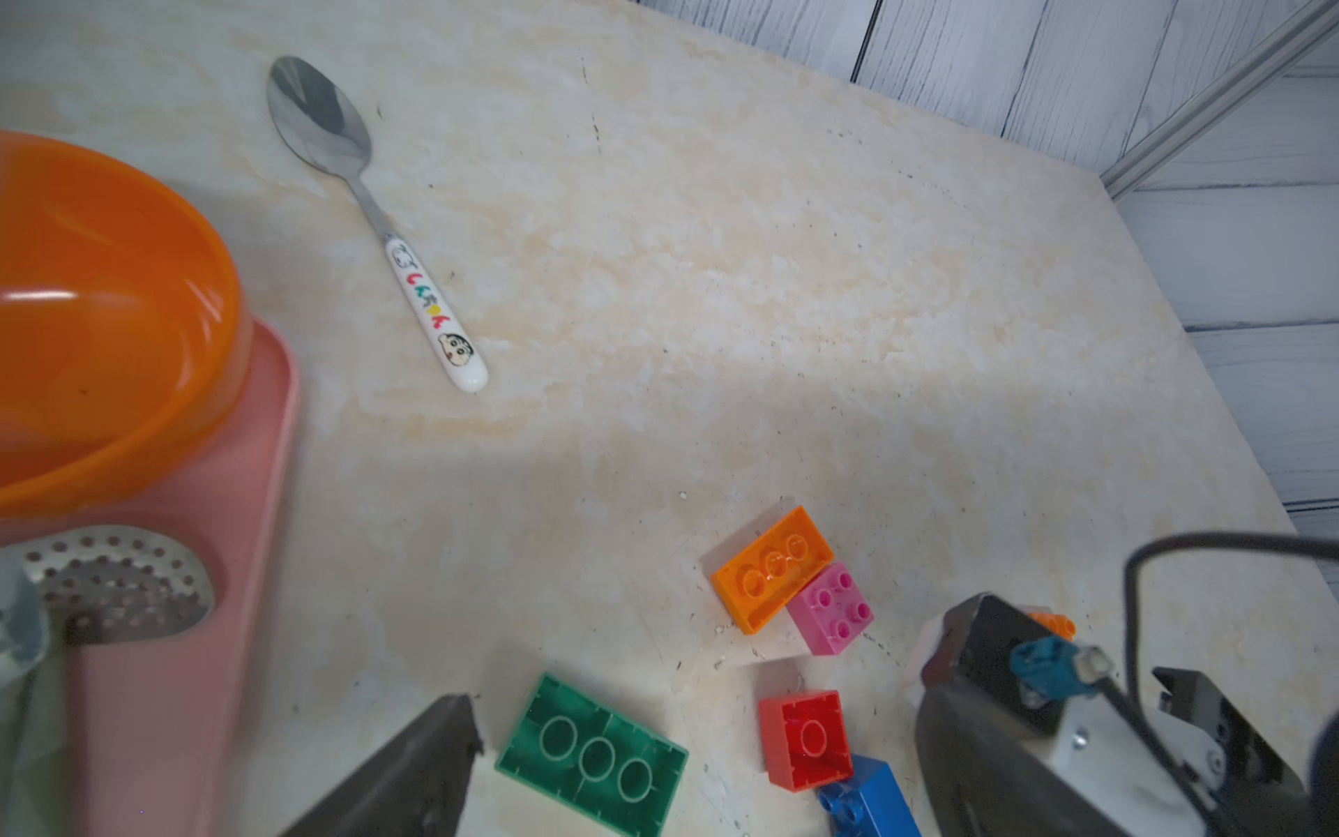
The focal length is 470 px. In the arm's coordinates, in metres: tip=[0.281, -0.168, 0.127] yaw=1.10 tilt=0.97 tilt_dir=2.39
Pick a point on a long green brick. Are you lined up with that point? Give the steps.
Long green brick: pixel (590, 755)
Where the gripper would land if lowered straight down: (586, 697)
Error right in the picture ≈ 0.003 m
Error up in the picture ≈ -0.017 m
Picture right, in the arm's axes = (cos(yaw), sin(yaw)) = (cos(1.10), sin(1.10)) = (0.454, 0.891)
Picture up, in the arm's axes = (-sin(yaw), cos(yaw)) = (-0.891, 0.454)
Move = error right × picture right + error up × picture up = 0.003 × (0.454, 0.891) + (-0.017) × (-0.891, 0.454) = (0.017, -0.005) m
New position = tip + move = (0.281, -0.168) + (0.017, -0.005) = (0.298, -0.173) m
Length of the move = √(0.017² + (-0.005)²) = 0.018 m
Lined up (within 0.02 m)? 0.018 < 0.02, so yes
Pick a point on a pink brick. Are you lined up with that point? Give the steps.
Pink brick: pixel (829, 608)
Where the gripper would land if lowered straight down: (586, 697)
Error right in the picture ≈ 0.114 m
Error up in the picture ≈ 0.036 m
Picture right, in the arm's axes = (cos(yaw), sin(yaw)) = (cos(1.10), sin(1.10)) = (0.454, 0.891)
Picture up, in the arm's axes = (-sin(yaw), cos(yaw)) = (-0.891, 0.454)
Move = error right × picture right + error up × picture up = 0.114 × (0.454, 0.891) + 0.036 × (-0.891, 0.454) = (0.020, 0.118) m
New position = tip + move = (0.281, -0.168) + (0.020, 0.118) = (0.301, -0.050) m
Length of the move = √(0.020² + 0.118²) = 0.120 m
Lined up (within 0.02 m)? 0.120 ≥ 0.02, so no
